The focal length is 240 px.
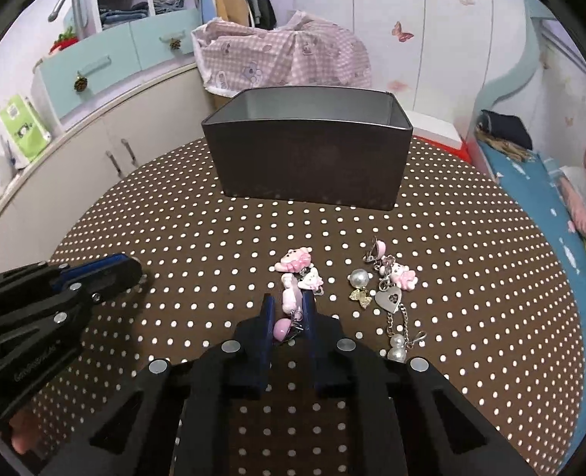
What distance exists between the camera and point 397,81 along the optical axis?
1.074m

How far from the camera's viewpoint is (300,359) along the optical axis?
109 millimetres

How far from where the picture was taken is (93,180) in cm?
53.4

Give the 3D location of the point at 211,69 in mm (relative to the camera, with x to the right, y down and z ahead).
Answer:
(-321, -685, 733)

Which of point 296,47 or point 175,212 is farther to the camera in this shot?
point 296,47

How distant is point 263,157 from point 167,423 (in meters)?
0.159

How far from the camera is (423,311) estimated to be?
0.390 feet

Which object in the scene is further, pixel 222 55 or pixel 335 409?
pixel 222 55

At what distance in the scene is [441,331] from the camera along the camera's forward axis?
10.9cm

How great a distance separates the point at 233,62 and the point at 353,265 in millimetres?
903

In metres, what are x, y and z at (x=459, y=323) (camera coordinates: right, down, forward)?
(0.102, 0.050, 0.110)

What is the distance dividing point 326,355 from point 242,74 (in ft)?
3.065

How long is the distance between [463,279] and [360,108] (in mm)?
173

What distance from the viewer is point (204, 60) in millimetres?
710

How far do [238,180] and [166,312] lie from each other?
0.370ft

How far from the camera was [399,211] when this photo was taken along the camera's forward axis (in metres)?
0.172

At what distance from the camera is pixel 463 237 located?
15.1 cm

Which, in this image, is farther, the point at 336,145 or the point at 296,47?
the point at 296,47

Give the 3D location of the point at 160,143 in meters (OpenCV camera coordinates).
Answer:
(-0.497, -0.364, 0.743)

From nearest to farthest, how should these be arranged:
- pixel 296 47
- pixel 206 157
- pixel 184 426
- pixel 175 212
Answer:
pixel 184 426 → pixel 175 212 → pixel 206 157 → pixel 296 47

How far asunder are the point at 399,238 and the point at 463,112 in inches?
58.26

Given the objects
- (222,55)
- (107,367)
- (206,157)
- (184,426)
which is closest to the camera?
(184,426)

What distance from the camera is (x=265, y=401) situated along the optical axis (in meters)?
0.095
